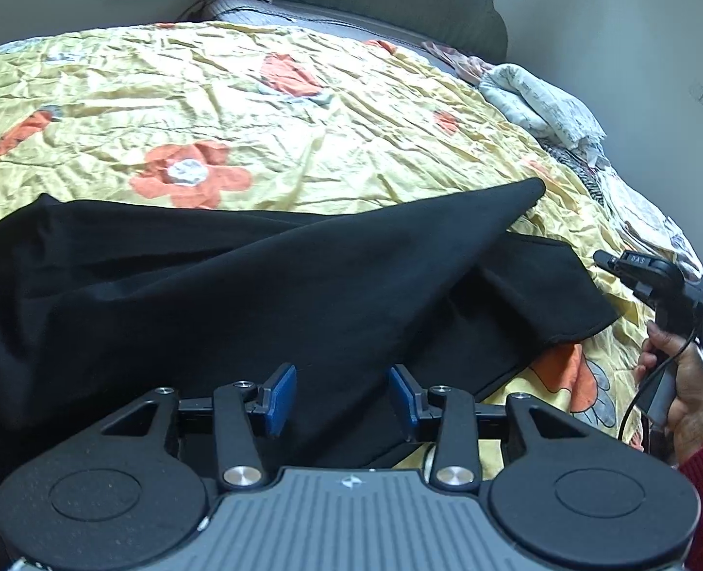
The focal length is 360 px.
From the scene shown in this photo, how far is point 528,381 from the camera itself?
0.802ft

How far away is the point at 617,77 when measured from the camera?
1.284m

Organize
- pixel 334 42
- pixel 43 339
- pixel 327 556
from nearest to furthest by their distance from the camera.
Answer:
pixel 327 556 < pixel 43 339 < pixel 334 42

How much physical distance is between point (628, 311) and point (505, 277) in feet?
0.755

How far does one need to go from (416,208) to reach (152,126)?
0.844ft

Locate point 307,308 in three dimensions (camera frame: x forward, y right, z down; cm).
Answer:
(20.7, -2.5, 1.3)

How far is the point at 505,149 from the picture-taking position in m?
0.541

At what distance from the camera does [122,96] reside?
0.297 meters

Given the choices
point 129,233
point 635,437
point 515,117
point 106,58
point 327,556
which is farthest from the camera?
point 515,117

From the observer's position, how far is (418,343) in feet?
0.748

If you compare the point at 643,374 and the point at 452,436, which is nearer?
the point at 452,436

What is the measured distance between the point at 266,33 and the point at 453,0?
1372 mm

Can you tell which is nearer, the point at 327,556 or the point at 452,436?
the point at 327,556

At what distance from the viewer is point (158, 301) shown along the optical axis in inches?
6.33

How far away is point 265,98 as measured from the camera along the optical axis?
0.376m

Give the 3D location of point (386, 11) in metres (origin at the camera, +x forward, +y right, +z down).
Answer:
(1.275, 0.156, -1.229)

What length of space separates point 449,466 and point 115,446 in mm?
71

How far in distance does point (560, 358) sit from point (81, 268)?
0.354 meters

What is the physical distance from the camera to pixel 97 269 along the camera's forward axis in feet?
0.562

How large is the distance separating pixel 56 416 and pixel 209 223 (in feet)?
0.498

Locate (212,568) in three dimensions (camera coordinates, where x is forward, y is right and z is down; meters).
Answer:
(0.037, -0.020, 0.040)

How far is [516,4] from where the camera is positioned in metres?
1.474

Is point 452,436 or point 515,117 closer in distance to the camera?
point 452,436
